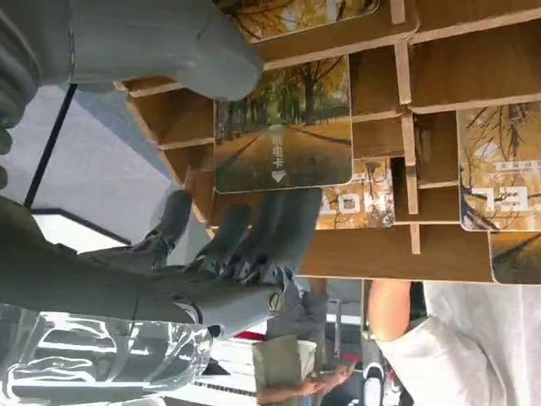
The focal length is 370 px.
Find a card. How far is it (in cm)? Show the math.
Pixel: (281, 130)
Edges: (215, 129), (350, 120)
Apparent size = sqrt((350 - 215)**2 + (129 - 120)**2) = 135 px
Real size ~ 5.1 cm
Depth = focal length * real size / apparent size = 370 * 5.1 / 135 = 14.0 cm
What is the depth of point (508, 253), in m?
0.132
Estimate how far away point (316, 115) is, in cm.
12.7
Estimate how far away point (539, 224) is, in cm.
11.8
